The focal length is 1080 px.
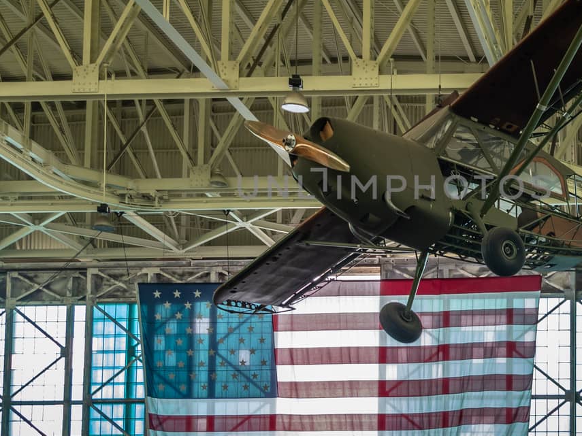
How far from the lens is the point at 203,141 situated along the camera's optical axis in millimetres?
22397

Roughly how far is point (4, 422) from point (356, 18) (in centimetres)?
1545

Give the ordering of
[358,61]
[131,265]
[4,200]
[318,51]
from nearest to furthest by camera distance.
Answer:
[358,61]
[318,51]
[4,200]
[131,265]

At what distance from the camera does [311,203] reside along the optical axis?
23.8m

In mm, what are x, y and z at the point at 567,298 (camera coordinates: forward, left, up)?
(28595, -7424, -2190)

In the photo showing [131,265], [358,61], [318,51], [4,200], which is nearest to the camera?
[358,61]

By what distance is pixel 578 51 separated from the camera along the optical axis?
34.8ft

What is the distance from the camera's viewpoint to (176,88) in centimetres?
1549

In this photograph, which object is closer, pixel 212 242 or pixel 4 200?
pixel 4 200

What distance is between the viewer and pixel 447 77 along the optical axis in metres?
14.9

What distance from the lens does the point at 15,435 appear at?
31028 millimetres

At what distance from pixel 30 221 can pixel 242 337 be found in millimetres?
6022

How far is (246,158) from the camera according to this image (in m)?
29.4

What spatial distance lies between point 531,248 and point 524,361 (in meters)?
11.8

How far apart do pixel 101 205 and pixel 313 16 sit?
19.0 ft

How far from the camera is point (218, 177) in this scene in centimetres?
2255

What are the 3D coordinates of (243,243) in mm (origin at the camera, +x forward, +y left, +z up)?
(31236, 1351, -717)

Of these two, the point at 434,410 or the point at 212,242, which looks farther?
the point at 212,242

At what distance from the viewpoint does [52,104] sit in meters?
28.5

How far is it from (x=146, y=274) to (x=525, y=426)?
1186cm

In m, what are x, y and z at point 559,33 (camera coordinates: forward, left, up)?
(10.53, -2.67, 1.84)

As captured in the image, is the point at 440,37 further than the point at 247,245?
No

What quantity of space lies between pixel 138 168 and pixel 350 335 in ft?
20.0
